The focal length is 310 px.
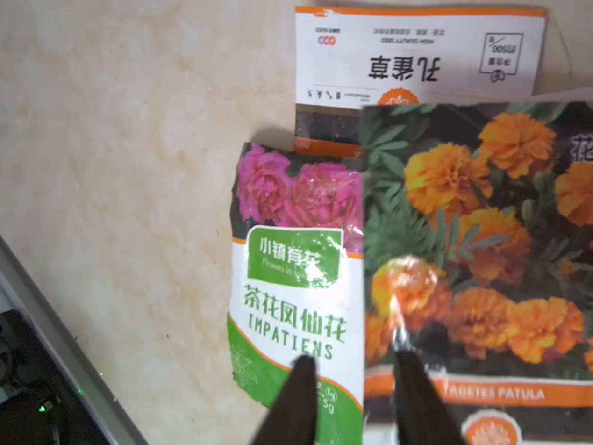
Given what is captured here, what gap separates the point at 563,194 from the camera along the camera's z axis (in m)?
0.107

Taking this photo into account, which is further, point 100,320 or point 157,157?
point 100,320

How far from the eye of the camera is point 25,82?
307 mm

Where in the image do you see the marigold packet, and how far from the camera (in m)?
(517,240), 0.115 m

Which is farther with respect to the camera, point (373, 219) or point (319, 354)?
point (319, 354)

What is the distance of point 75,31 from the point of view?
26.3 centimetres

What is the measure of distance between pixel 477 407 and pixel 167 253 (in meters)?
0.210

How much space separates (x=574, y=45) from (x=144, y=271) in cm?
28.8

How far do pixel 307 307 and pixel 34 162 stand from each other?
28.7cm

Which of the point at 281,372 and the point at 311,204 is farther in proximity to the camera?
the point at 281,372

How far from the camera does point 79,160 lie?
283mm

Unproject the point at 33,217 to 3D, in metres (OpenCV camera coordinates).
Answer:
(-0.230, -0.006, 0.329)

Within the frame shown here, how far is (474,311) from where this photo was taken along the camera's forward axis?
0.416 ft

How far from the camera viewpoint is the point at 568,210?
0.107 metres

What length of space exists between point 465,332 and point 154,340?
0.228 metres

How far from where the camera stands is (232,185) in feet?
0.675

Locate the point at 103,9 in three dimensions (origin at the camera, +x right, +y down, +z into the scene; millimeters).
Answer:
(-135, -143, 243)

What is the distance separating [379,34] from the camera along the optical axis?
142 mm
